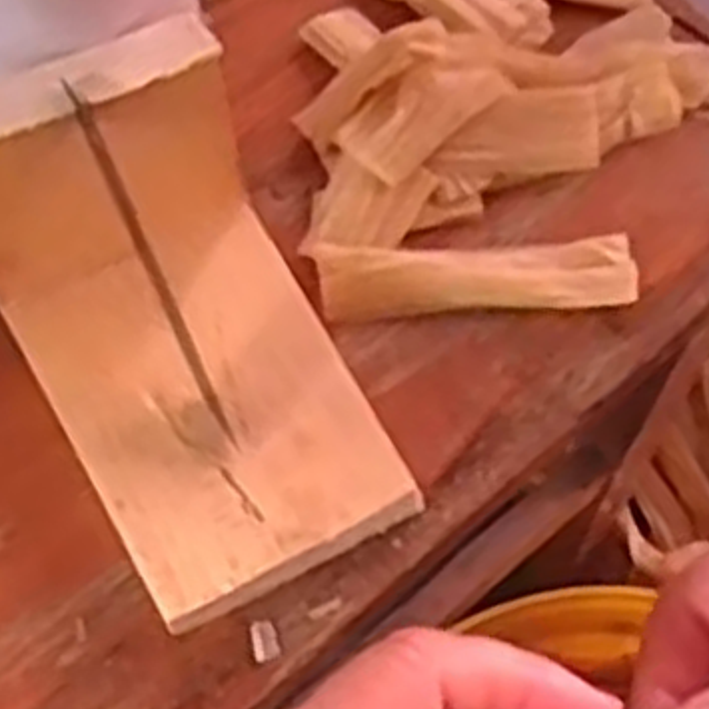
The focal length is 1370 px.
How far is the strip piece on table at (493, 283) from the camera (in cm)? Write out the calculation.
Opposite edges: (318, 284), (638, 273)
True span ≈ 9.4 cm
Span in pixels = √((638 - 318)² + (284 - 273)²) = 320 px
Depth = focal length · true span / span in pixels = 1370 · 9.4 / 320 = 40.2 cm
